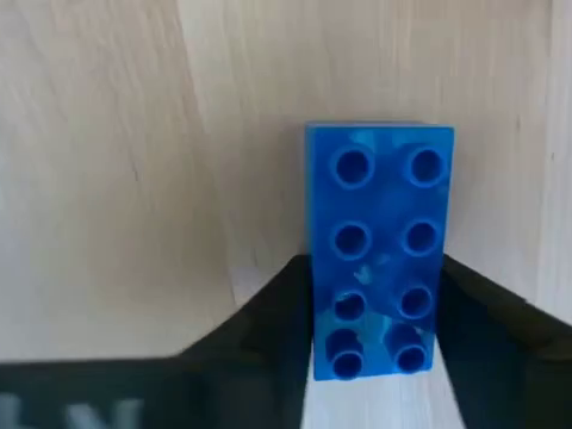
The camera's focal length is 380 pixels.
Q1. will need to grip the blue brick near (378, 243), how wide is it
In millimetres, please. A rough figure will do.
A1. 32 millimeters

Q2. How far does the blue brick near (378, 243) lie from the point of view of this shot (millimetres)? A rough figure will do.
A2. 91 millimeters

